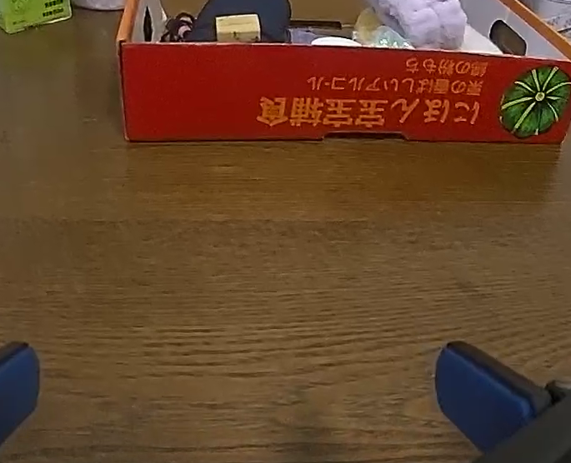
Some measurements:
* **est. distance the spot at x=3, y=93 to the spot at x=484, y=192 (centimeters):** 36
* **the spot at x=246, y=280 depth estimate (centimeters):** 31
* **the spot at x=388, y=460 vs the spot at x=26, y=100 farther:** spot at x=26, y=100
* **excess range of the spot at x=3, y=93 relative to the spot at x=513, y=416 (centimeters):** 34
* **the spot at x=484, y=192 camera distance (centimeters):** 38
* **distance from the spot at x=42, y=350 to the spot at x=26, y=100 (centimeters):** 25
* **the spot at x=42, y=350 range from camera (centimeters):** 26
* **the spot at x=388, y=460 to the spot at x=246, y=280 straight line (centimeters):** 12
